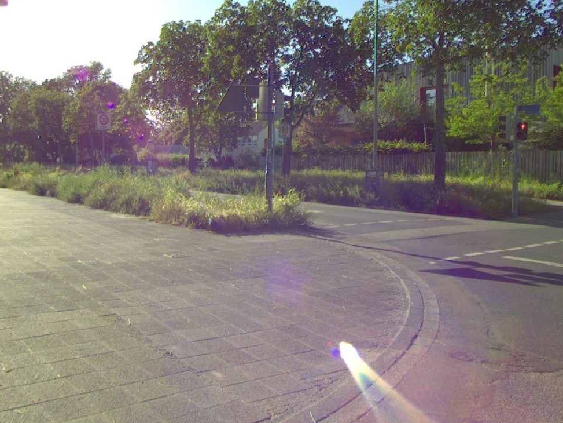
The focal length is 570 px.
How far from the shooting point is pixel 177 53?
1338 inches

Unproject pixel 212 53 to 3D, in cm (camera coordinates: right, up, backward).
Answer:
(-417, 922, -3433)

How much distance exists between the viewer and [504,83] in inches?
1275

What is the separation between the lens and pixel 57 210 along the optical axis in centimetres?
1328

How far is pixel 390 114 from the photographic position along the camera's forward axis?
39302 millimetres

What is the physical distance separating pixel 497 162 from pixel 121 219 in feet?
78.2

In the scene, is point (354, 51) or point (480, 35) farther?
point (354, 51)

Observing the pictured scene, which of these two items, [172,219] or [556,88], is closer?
[172,219]

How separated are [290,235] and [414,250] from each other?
7.42 feet

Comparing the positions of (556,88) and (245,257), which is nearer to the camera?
(245,257)

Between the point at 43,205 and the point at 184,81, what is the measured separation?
20.6 meters

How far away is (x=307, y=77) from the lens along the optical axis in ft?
89.6

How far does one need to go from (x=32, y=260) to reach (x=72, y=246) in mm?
1288

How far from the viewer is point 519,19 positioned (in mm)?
20373

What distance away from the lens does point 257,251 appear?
30.4 feet

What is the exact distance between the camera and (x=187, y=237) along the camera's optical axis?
10390 mm

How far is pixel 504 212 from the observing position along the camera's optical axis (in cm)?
1964

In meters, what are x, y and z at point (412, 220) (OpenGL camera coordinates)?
(3.16, -0.18, -15.21)

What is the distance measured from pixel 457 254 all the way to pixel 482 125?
76.2 feet

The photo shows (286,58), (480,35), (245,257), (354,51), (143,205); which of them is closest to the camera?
(245,257)

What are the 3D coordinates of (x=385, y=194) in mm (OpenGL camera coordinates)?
(3577, 605, -21510)

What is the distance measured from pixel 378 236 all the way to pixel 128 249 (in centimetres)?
530

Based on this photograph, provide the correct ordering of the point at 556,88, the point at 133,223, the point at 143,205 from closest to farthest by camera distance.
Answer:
the point at 133,223 < the point at 143,205 < the point at 556,88
